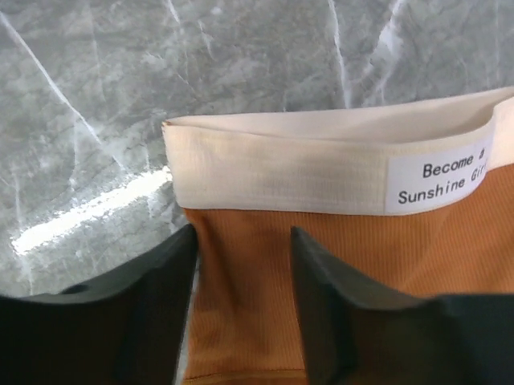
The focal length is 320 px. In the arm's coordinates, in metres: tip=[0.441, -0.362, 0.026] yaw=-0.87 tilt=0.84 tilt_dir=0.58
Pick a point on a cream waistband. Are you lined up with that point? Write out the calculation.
Cream waistband: at (411, 158)
Going straight down, the gripper lands at: (243, 231)
Error right in the picture ≈ 0.072 m
Error up in the picture ≈ 0.035 m
Picture right, in the arm's axes = (cos(yaw), sin(yaw)) = (cos(-0.87), sin(-0.87)) = (0.645, -0.764)
Picture up, in the arm's axes = (-sin(yaw), cos(yaw)) = (0.764, 0.645)
Move = error right * picture right + error up * picture up = 0.072 * (0.645, -0.764) + 0.035 * (0.764, 0.645) = (0.073, -0.032) m
Goal = tip + move = (0.441, -0.362) + (0.073, -0.032) = (0.514, -0.394) m
Length of the move = sqrt(0.073^2 + (-0.032)^2) = 0.080 m
Lined up (within 0.02 m)? 0.080 >= 0.02, so no
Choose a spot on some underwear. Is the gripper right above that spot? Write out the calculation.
Underwear: at (402, 188)
Going straight down, the gripper lands at: (243, 231)
Error right in the picture ≈ 0.071 m
Error up in the picture ≈ 0.022 m
Picture right, in the arm's axes = (cos(yaw), sin(yaw)) = (cos(-0.87), sin(-0.87)) = (0.645, -0.764)
Picture up, in the arm's axes = (-sin(yaw), cos(yaw)) = (0.764, 0.645)
Move = error right * picture right + error up * picture up = 0.071 * (0.645, -0.764) + 0.022 * (0.764, 0.645) = (0.063, -0.040) m
Goal = tip + move = (0.441, -0.362) + (0.063, -0.040) = (0.504, -0.402) m
Length of the move = sqrt(0.063^2 + (-0.040)^2) = 0.075 m
Lined up (within 0.02 m)? 0.075 >= 0.02, so no
